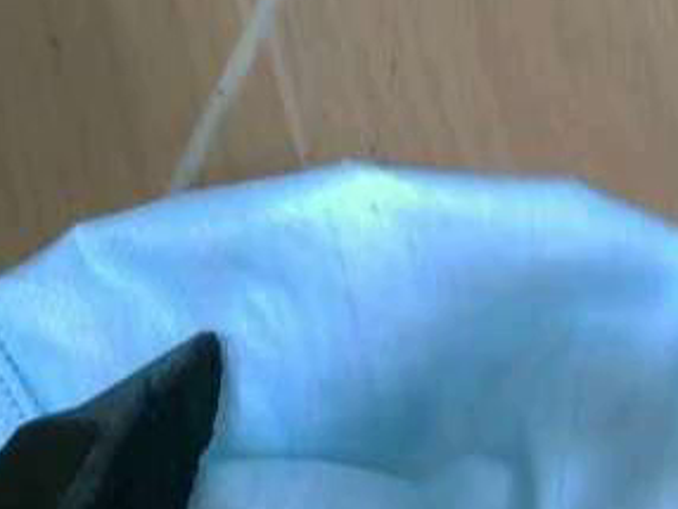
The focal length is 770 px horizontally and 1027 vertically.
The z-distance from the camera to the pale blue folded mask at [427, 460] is 5.5 in.
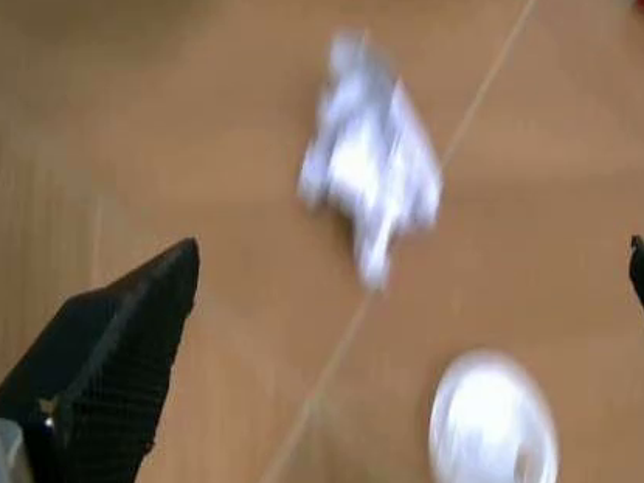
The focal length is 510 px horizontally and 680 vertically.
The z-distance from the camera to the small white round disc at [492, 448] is 14.3 in.
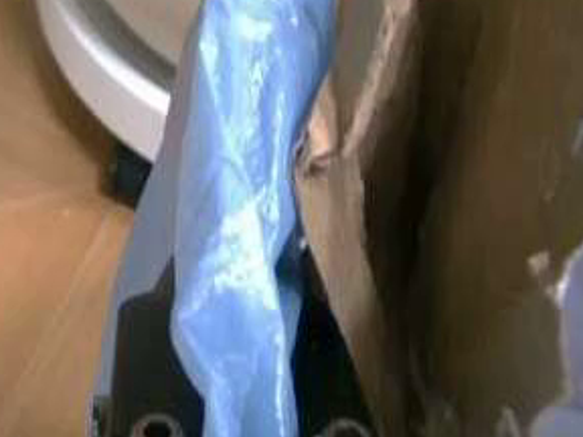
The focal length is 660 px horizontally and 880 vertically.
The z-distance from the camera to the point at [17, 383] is 17.8 in.
